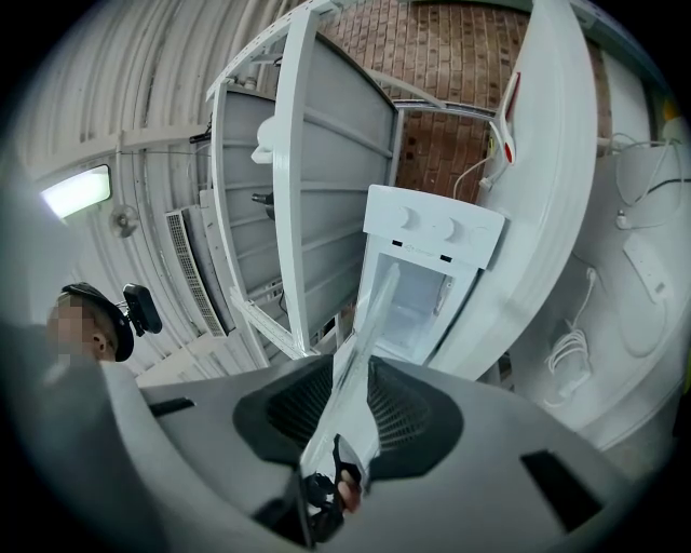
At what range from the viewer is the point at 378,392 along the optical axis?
0.09 m

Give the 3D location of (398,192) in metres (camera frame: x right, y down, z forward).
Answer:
(0.092, -0.148, 0.269)

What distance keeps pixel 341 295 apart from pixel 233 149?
74.4 centimetres

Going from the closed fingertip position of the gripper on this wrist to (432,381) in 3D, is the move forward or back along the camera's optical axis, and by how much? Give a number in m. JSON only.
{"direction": "back", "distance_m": 0.040}

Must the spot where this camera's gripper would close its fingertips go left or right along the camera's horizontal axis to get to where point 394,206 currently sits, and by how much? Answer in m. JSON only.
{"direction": "right", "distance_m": 0.094}

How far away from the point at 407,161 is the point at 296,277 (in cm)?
76.7

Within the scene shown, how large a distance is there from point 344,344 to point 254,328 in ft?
2.09

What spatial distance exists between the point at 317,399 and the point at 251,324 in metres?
0.88

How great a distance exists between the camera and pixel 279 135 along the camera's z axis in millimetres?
241

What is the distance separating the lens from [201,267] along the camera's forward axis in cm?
106.9

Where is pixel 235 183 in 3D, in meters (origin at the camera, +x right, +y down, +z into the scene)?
(-0.439, -0.363, 0.519)

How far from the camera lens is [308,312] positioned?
1.739 ft

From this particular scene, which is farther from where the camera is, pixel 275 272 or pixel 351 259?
pixel 275 272

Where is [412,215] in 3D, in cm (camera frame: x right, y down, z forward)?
(11.7, -10.7, 27.1)

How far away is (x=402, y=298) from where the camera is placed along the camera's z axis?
66.1 centimetres

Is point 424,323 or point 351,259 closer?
point 424,323

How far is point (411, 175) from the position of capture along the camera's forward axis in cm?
70.2

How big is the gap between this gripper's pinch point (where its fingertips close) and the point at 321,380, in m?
0.02

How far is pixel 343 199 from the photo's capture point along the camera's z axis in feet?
1.61

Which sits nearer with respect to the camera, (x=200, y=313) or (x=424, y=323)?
(x=424, y=323)

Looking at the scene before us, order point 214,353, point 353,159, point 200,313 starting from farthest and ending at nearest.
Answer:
point 214,353 → point 200,313 → point 353,159

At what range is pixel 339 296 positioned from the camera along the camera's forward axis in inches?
27.78

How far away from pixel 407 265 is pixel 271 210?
511 millimetres

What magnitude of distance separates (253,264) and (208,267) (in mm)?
805

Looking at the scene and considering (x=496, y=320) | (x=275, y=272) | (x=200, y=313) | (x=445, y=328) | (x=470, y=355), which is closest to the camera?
(x=496, y=320)

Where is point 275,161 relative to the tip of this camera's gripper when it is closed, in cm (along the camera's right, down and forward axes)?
(-13.4, -27.8, 16.3)

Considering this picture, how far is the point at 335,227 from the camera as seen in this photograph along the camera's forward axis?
0.50 m
